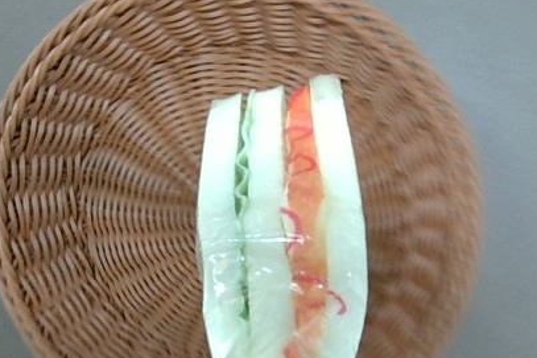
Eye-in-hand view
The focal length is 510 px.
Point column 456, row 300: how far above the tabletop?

6 centimetres

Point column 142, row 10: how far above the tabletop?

5 centimetres

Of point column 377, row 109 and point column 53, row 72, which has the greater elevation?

Point column 53, row 72

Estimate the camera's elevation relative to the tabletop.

35 centimetres

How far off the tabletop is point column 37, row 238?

4 centimetres

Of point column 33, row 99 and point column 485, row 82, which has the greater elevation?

Point column 33, row 99

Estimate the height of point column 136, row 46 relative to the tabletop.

3 centimetres

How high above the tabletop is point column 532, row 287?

0 centimetres

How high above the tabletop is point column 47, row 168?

3 centimetres

